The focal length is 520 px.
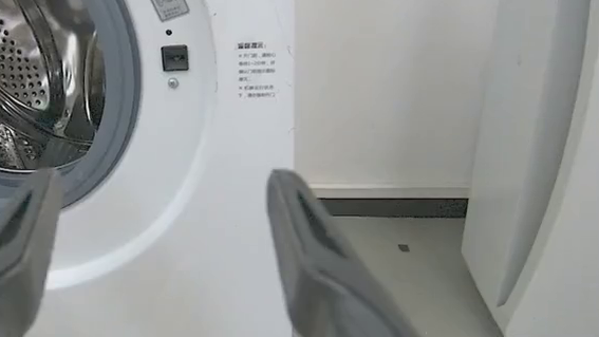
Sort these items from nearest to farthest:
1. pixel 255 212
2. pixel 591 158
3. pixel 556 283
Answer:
pixel 255 212
pixel 591 158
pixel 556 283

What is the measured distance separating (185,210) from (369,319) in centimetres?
41.1

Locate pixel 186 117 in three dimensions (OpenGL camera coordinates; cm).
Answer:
(-9.8, 4.6, -45.3)

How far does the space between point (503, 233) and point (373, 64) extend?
1.120 ft

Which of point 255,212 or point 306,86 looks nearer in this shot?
point 255,212

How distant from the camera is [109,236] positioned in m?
0.505

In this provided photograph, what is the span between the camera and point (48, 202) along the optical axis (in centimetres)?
9.3

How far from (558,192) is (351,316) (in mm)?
665

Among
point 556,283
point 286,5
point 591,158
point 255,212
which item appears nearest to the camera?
point 286,5

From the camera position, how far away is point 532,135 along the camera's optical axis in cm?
69.6

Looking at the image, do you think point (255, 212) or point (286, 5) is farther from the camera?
point (255, 212)

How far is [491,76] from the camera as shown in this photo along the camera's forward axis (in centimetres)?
80.4

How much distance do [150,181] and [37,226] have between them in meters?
0.404

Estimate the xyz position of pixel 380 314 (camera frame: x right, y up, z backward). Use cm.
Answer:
(1.1, -2.2, -8.4)

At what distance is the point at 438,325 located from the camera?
848mm

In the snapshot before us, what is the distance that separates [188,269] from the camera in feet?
1.669

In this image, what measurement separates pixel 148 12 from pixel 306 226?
361 millimetres

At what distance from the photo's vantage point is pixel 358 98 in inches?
38.67

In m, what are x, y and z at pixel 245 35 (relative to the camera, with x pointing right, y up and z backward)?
(-0.041, 0.103, -0.404)

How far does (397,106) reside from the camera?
990mm

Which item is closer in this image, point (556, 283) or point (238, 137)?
point (238, 137)

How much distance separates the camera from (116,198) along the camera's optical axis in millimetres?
487

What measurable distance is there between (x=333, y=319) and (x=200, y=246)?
0.427 m
